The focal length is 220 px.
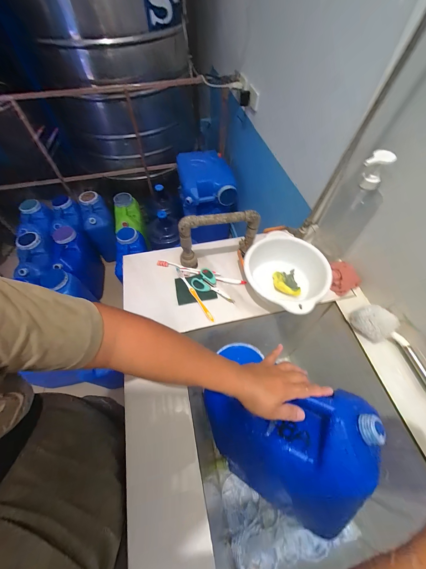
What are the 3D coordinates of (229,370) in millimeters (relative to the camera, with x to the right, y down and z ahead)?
(28, 144, 367)

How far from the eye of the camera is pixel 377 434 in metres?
0.342

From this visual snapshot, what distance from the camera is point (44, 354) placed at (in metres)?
0.246

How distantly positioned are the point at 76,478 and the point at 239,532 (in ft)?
1.959

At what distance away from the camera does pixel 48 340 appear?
0.811 feet

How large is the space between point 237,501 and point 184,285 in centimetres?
66.3

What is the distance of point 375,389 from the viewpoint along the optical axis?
2.213 ft

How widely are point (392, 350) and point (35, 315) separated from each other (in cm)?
67.5

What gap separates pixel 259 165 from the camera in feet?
5.215

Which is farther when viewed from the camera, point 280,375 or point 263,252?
point 263,252

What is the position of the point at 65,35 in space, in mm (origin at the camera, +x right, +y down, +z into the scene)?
(-741, -1246, 1104)

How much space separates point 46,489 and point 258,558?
27.54 inches

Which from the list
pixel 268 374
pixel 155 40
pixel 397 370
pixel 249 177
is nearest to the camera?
pixel 268 374

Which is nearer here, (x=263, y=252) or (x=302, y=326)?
(x=263, y=252)

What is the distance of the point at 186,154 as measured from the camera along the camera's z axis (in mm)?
1466

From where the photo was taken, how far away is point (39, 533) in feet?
0.721

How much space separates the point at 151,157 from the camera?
4.998ft

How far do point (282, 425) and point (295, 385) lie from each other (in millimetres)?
94

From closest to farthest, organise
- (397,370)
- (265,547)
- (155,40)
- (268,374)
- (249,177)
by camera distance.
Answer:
(268,374)
(397,370)
(265,547)
(155,40)
(249,177)

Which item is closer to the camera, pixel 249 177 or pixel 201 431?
pixel 201 431

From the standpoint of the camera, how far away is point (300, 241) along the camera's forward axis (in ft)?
1.861

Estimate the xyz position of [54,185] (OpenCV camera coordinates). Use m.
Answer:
(-1.057, -0.661, 1.471)

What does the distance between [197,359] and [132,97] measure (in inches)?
57.36
